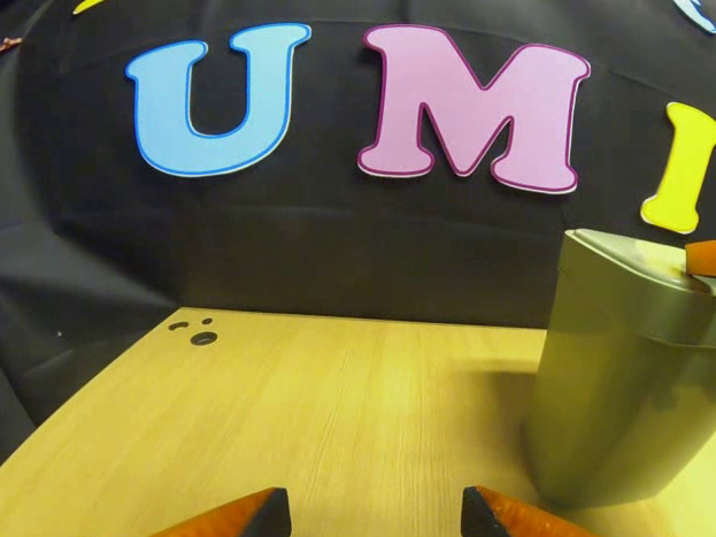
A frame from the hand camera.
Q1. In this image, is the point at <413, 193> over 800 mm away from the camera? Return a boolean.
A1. false

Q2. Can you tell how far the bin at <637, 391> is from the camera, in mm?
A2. around 210 mm

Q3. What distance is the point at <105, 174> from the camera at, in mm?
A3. around 575 mm

